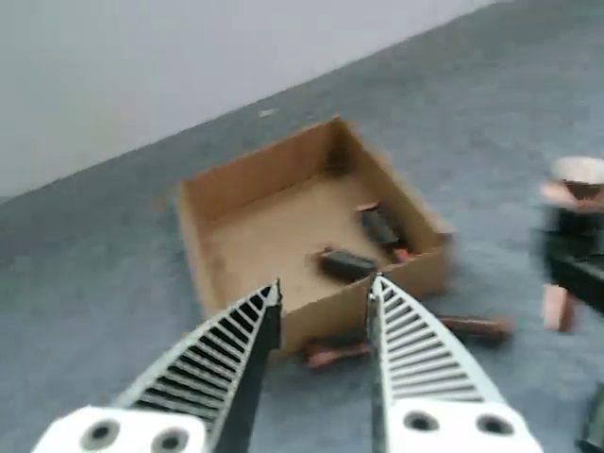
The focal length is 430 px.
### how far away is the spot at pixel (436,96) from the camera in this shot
418 millimeters.

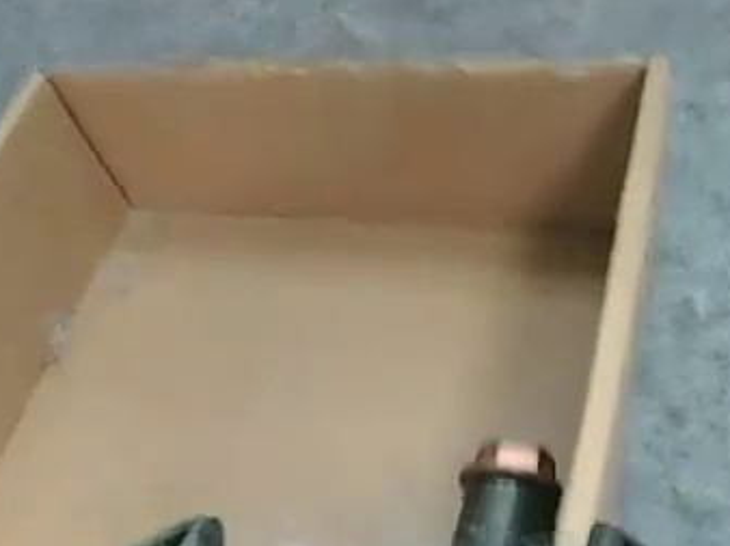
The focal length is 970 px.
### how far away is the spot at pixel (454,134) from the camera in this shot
233 millimeters.

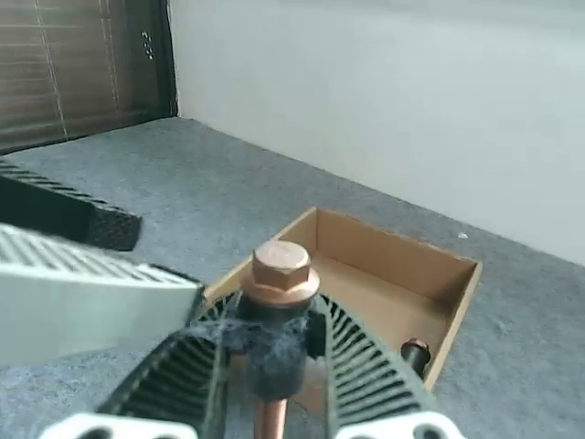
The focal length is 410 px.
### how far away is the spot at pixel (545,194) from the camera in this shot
412 millimeters.

